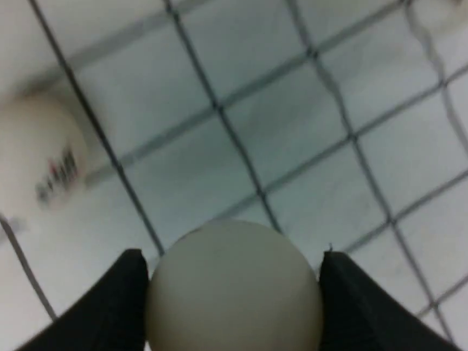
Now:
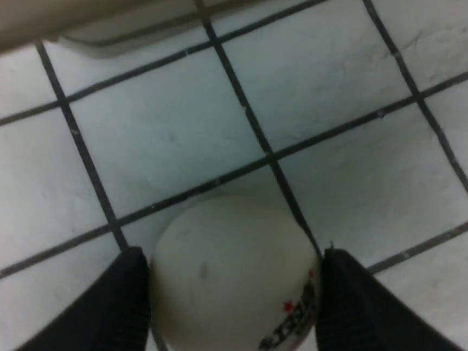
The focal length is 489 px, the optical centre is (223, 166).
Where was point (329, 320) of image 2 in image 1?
on the gripper
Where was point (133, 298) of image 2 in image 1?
on the gripper
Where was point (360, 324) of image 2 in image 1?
on the gripper
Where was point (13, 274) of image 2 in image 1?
out of view
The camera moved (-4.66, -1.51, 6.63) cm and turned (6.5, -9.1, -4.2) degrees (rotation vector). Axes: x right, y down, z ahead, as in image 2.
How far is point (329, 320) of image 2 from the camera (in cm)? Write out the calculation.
Match in image 1: it moves with the camera, so can't triangulate
Estimated depth ≈ 10.8 cm
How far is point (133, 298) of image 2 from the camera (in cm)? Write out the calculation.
Match in image 1: it moves with the camera, so can't triangulate
Estimated depth ≈ 10.2 cm
